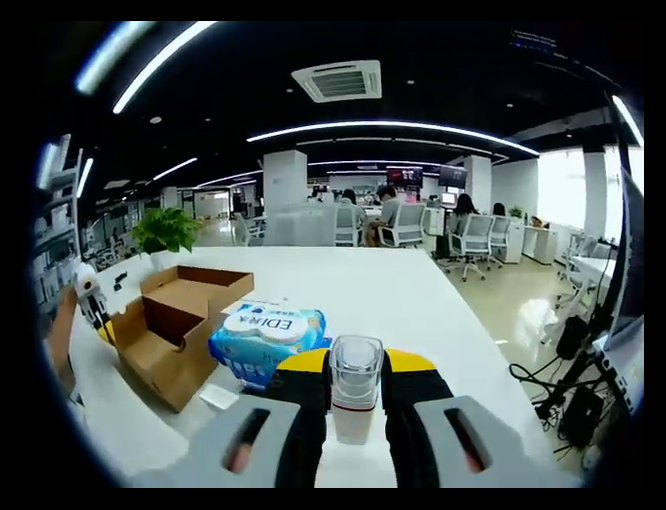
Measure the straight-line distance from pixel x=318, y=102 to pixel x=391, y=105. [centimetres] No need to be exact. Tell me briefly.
Straight line: 121 cm.
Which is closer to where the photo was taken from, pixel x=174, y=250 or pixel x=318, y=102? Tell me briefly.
Pixel x=174, y=250, it seems.
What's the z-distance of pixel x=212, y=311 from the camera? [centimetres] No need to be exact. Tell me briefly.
Looks like 28 cm.
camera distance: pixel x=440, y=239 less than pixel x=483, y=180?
yes
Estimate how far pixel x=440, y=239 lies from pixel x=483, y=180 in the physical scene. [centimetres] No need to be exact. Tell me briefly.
approx 347 cm
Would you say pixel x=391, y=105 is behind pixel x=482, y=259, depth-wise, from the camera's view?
no
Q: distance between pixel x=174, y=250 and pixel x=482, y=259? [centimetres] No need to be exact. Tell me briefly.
Estimated: 425 cm.
